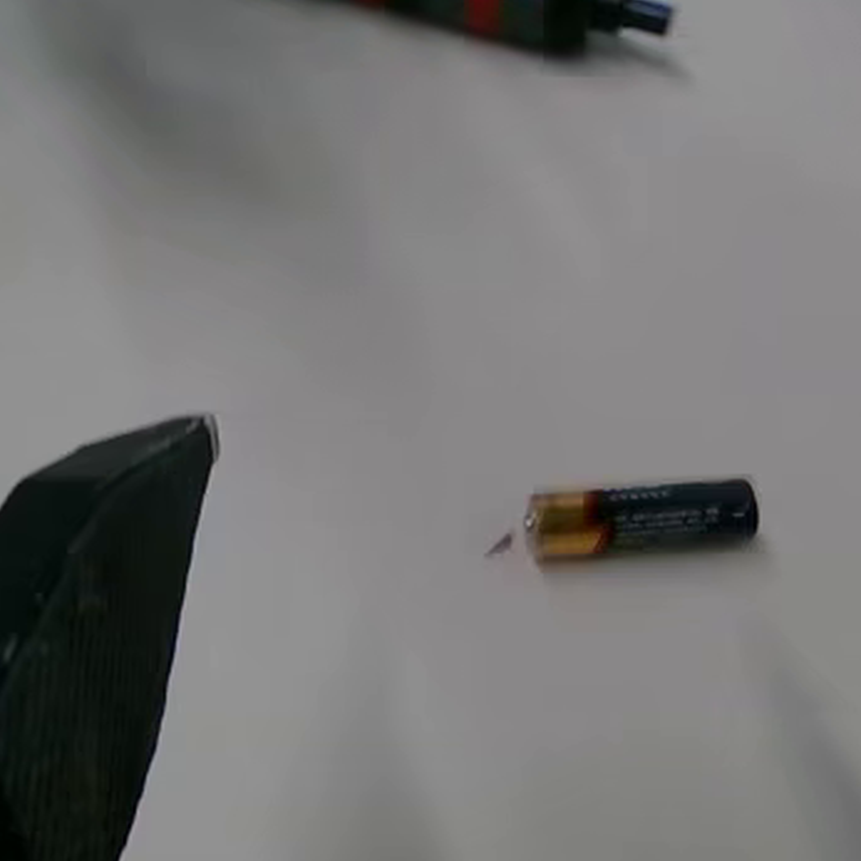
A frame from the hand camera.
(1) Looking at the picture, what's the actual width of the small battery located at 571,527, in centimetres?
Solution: 1.3 centimetres or so.
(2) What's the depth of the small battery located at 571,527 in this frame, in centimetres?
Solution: Looks like 20.6 centimetres.
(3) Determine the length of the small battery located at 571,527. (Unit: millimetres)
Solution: 49 millimetres or so.
